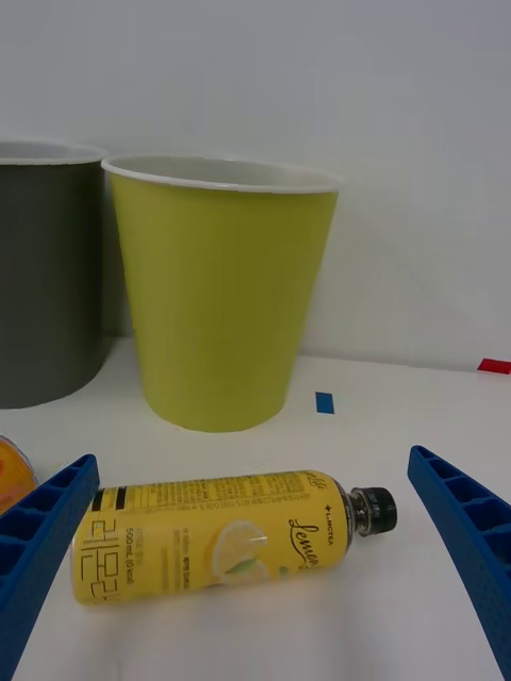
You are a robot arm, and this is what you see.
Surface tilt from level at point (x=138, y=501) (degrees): 5°
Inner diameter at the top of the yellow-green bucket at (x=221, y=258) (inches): 7.4 inches
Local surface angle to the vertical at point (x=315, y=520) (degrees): 49°
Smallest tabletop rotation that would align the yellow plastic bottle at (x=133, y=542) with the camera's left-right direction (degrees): 12°
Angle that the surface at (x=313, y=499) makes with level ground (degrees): 19°
